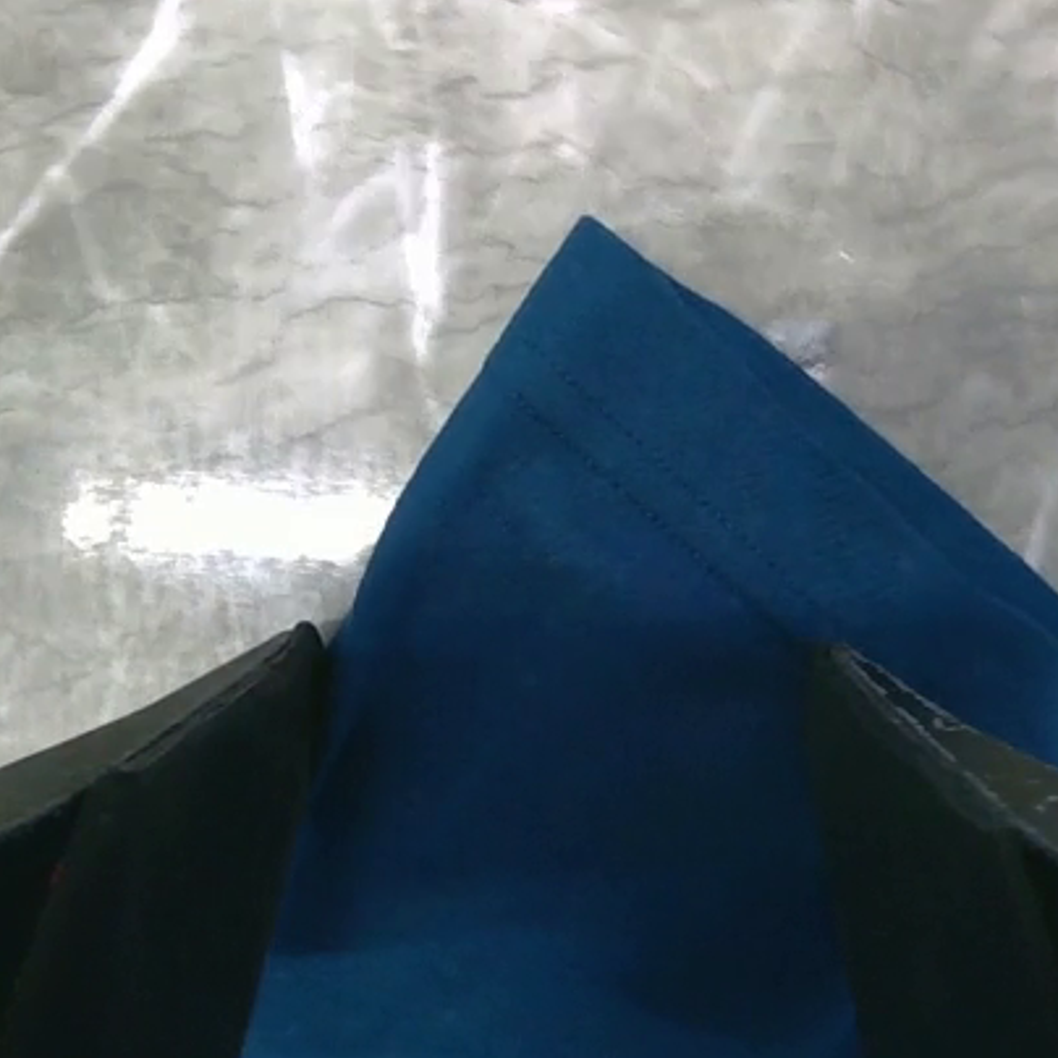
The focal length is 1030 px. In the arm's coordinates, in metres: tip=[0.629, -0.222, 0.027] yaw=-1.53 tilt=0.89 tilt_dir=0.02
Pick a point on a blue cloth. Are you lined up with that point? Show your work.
Blue cloth: pixel (556, 944)
Going straight down, the gripper lands at: (561, 657)
Offset right in the picture ~ -0.001 m
Offset up in the picture ~ -0.044 m
Picture right, in the arm's axes = (cos(yaw), sin(yaw)) = (cos(-1.53), sin(-1.53)) = (0.041, -0.999)
Picture up, in the arm's axes = (-sin(yaw), cos(yaw)) = (0.999, 0.041)
Move = offset right * picture right + offset up * picture up = -0.001 * (0.041, -0.999) + (-0.044) * (0.999, 0.041) = (-0.044, -0.001) m
Target = tip + move = (0.629, -0.222) + (-0.044, -0.001) = (0.585, -0.223) m
Length of the move = sqrt((-0.044)**2 + (-0.001)**2) = 0.044 m
Lined up (within 0.02 m)? 0.044 >= 0.02, so no
